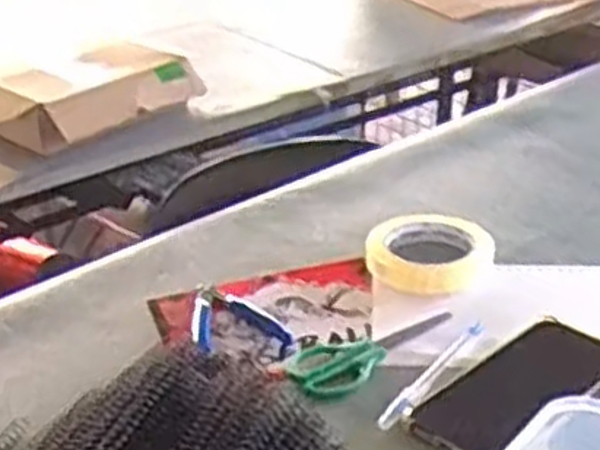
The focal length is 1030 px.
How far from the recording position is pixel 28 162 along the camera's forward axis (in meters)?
1.540

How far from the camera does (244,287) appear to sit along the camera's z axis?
89.9 centimetres

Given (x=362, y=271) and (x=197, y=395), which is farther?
(x=362, y=271)

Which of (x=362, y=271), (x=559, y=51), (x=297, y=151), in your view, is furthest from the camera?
(x=559, y=51)

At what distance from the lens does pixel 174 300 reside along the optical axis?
2.890ft

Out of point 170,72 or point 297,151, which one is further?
point 170,72

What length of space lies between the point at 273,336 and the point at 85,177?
0.858 meters

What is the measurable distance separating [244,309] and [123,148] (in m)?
0.797

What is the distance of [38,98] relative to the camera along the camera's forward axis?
155.0cm

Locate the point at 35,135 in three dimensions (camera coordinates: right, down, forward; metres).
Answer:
(-0.391, -0.133, 1.502)

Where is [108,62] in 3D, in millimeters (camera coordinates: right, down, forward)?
(-303, -258, 1614)

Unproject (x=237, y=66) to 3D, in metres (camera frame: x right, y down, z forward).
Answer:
(-0.118, -0.297, 1.921)

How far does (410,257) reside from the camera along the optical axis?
92.0 centimetres

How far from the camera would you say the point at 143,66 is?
162.2 centimetres

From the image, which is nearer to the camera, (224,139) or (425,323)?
(425,323)

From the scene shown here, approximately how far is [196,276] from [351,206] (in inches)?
7.83

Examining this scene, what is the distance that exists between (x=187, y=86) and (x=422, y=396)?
3.160 feet

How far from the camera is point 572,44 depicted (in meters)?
2.386

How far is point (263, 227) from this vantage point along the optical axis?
99.5cm

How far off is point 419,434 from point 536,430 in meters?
0.111

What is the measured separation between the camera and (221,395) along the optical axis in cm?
62.8

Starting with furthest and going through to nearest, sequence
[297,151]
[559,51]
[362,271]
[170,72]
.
[559,51]
[170,72]
[297,151]
[362,271]

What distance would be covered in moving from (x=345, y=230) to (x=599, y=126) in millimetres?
401
